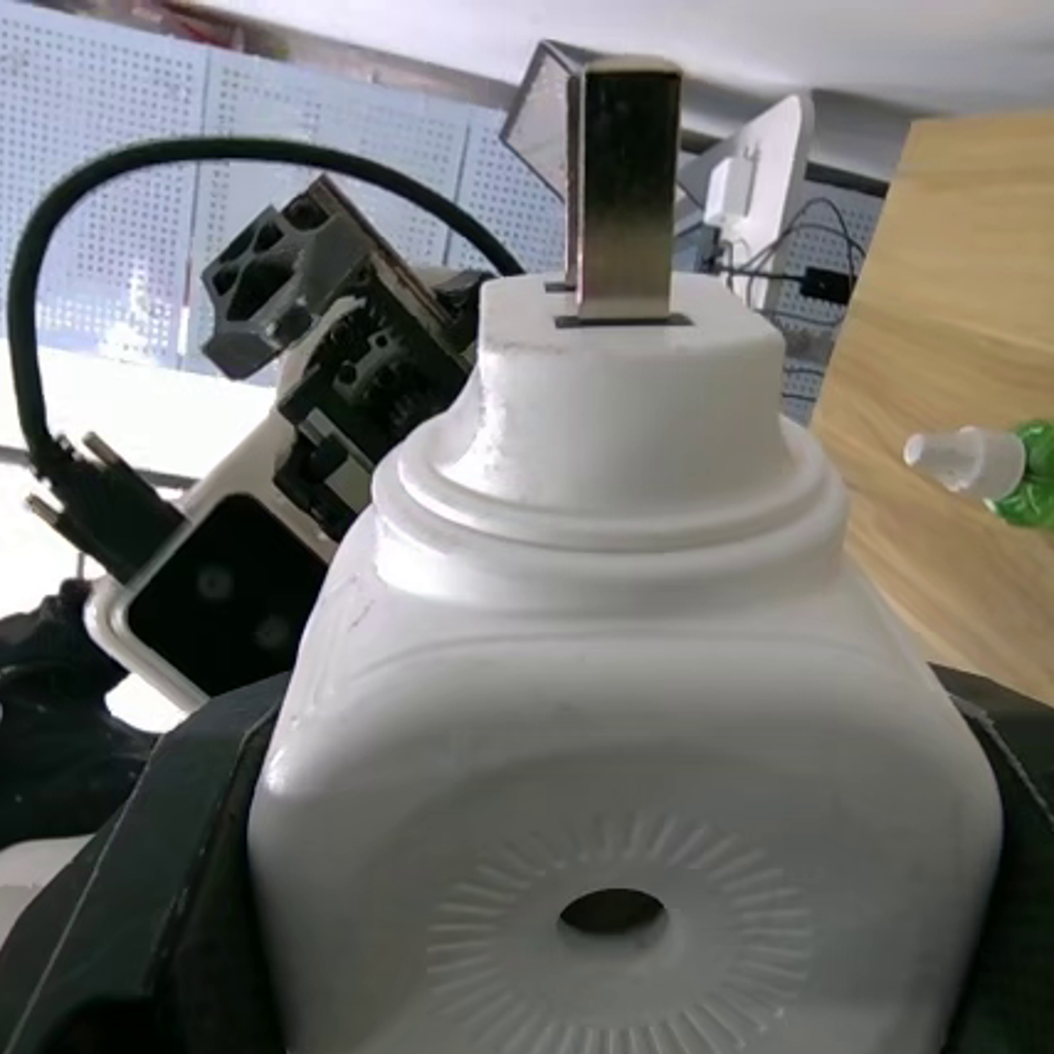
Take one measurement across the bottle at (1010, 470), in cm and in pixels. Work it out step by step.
Real size ~ 4.2 cm
Endpoints: (1002, 520), (1019, 425)
Apparent size = sqrt((1019 - 1002)**2 + (520 - 425)**2) = 97 px
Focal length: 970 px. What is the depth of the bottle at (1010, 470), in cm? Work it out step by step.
Depth = focal length * real size / apparent size = 970 * 4.2 / 97 = 42.0 cm
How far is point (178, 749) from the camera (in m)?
0.078
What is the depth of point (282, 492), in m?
0.192
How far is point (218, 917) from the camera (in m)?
0.065
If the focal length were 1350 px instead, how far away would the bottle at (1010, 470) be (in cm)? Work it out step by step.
Depth = focal length * real size / apparent size = 1350 * 4.2 / 97 = 58.5 cm
